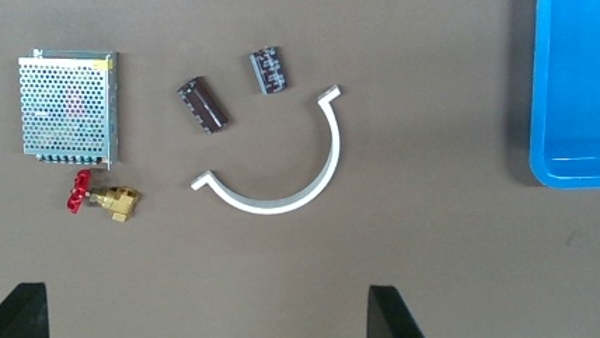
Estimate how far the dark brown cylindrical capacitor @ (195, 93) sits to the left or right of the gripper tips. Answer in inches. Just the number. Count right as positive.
-1.6
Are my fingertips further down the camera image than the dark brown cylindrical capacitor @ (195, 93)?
yes
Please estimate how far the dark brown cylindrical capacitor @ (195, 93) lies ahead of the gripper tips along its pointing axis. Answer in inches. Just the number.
17.4
